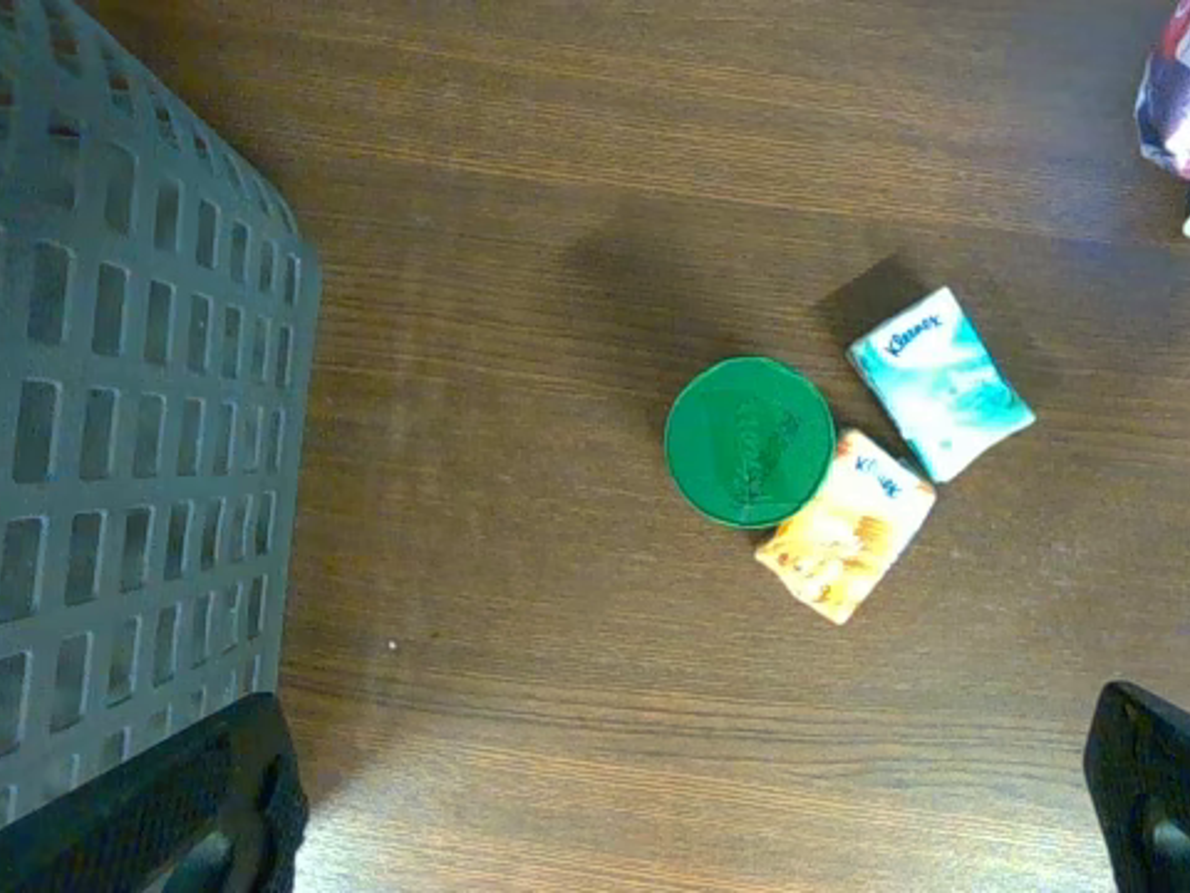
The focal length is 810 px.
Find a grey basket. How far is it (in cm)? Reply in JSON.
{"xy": [112, 271], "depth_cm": 24.3}
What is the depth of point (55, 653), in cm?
23.6
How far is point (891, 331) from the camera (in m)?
0.364
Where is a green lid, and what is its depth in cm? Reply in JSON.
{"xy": [752, 437], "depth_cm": 31.0}
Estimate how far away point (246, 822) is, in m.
0.087
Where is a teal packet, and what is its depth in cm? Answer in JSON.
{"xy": [923, 360], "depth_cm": 36.1}
